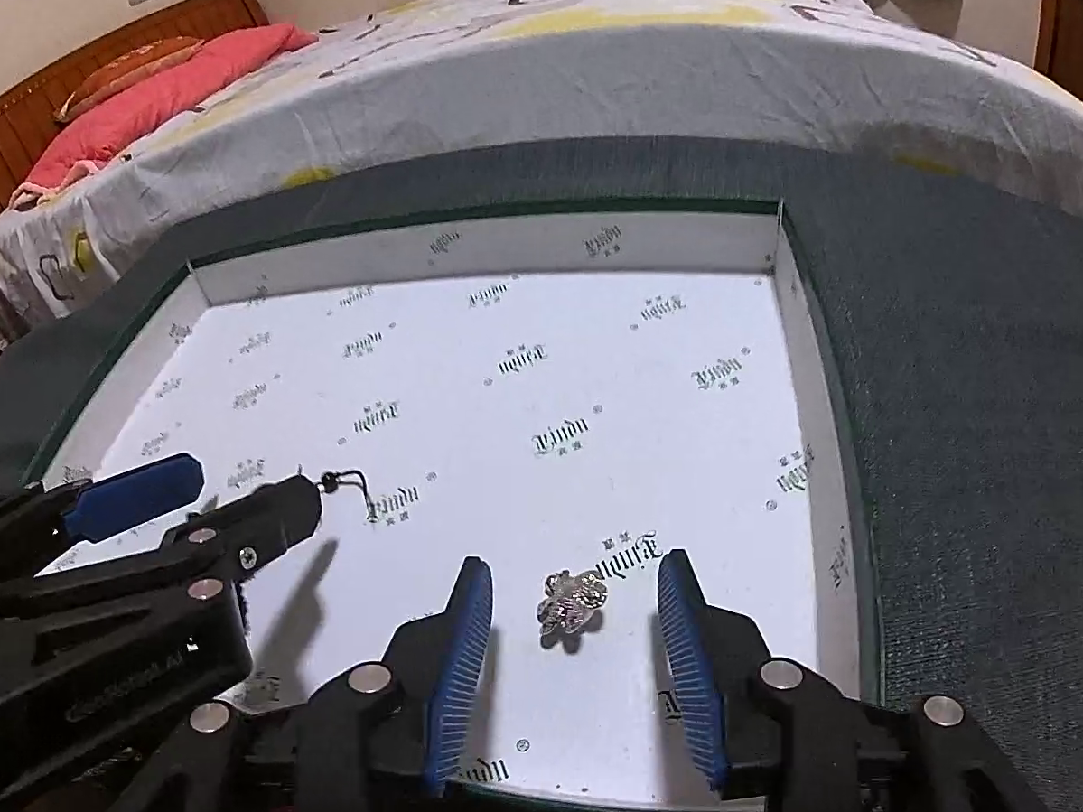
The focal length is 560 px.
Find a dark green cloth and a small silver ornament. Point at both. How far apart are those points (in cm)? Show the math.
Dark green cloth: pixel (1020, 462), depth ≈ 15.0 cm
Small silver ornament: pixel (570, 602), depth ≈ 14.3 cm
Difference in the image plane ≈ 16.3 cm
Depth difference = 15.0 − 14.3 = 0.7 cm
Total distance = √(difference in the image plane² + depth difference²) = √(16.3² + 0.7²) = 16.3 cm
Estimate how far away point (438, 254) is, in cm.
24.5
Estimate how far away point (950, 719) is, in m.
0.061
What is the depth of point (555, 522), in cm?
16.1
